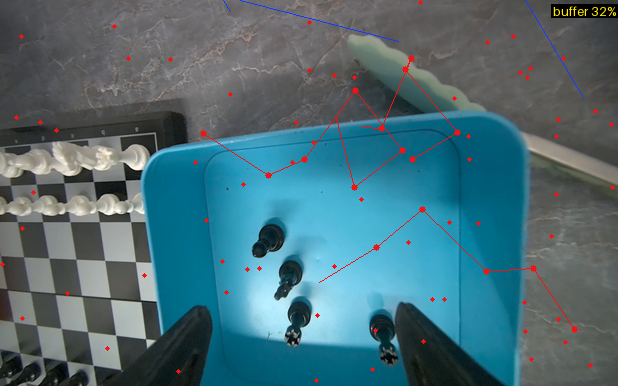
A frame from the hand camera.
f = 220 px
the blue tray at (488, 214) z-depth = 10.8 centimeters
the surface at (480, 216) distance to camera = 11.6 centimeters
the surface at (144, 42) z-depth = 17.3 centimeters
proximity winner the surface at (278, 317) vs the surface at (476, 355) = the surface at (476, 355)
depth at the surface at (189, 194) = 15.5 centimeters
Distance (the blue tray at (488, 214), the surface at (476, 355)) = 8.3 centimeters
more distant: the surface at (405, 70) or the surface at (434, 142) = the surface at (434, 142)
